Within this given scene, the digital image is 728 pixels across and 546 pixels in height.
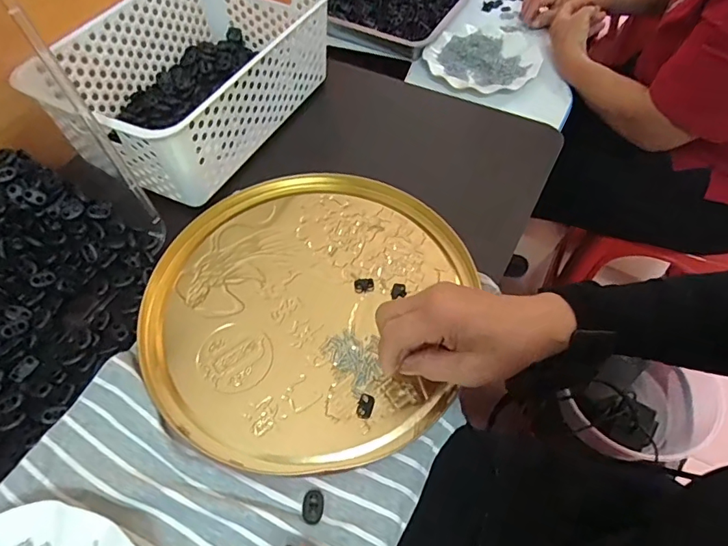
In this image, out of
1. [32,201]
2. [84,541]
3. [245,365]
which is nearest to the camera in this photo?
[84,541]

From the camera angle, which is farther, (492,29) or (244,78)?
(492,29)

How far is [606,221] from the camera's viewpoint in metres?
0.934

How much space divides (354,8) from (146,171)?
0.613 meters

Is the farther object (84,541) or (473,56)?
(473,56)

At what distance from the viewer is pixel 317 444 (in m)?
0.379

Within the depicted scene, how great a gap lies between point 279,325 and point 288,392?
0.208 feet

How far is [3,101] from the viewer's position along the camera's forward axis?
492 mm

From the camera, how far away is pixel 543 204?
0.977 meters

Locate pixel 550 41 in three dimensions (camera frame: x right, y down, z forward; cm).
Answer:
(32.8, -40.6, 86.7)

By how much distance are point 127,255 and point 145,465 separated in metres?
0.197

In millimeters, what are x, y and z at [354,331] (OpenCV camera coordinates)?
(-8, 52, 434)

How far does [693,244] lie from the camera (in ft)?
2.924

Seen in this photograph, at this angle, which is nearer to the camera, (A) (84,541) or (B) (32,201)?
(A) (84,541)

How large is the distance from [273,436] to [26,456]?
0.603 ft

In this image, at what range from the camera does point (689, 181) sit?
0.787 metres

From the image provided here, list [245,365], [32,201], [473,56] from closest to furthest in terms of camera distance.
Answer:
[245,365]
[32,201]
[473,56]

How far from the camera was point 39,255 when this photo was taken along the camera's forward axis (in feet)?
1.506

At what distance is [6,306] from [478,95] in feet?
2.234

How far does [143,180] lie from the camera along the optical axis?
0.516 meters

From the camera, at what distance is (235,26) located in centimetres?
68.1

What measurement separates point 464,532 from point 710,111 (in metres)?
0.609

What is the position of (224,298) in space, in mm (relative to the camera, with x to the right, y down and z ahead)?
(-128, 24, 455)
